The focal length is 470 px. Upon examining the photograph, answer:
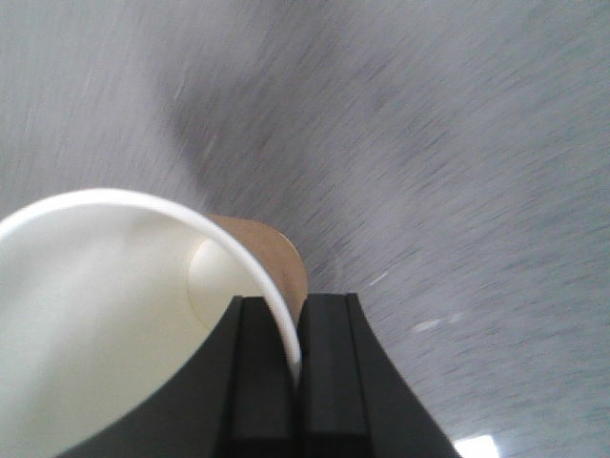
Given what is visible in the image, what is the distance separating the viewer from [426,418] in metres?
0.073

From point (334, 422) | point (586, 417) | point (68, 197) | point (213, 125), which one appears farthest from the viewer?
point (213, 125)

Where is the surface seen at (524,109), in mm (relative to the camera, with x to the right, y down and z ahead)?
(134, -59, 274)

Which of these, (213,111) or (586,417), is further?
(213,111)

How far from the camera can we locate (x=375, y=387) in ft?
0.263

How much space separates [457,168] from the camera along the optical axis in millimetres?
279

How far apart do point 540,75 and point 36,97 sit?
1.121 ft

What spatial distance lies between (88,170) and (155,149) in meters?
0.054

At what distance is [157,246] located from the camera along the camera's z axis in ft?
0.538

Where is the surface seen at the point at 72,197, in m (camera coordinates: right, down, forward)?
(-0.046, -0.003, 0.100)

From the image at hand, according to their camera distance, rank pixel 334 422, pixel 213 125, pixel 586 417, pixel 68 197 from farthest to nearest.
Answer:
pixel 213 125 > pixel 586 417 > pixel 68 197 > pixel 334 422

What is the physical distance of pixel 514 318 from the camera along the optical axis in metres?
0.264

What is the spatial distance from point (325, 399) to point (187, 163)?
0.857 feet

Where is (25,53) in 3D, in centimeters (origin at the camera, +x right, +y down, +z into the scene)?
(-20.1, -11.8, 35.7)

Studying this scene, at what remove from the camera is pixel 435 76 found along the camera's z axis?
287 millimetres

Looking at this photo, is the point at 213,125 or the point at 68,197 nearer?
the point at 68,197

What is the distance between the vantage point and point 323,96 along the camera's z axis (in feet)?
0.988

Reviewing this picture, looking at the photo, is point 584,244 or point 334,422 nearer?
point 334,422

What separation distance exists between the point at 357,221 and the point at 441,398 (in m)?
0.110

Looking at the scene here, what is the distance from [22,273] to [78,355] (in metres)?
0.036

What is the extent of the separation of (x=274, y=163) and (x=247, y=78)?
0.199 feet

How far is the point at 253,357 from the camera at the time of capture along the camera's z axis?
8.8cm

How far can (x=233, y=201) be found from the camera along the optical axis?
30.9 cm
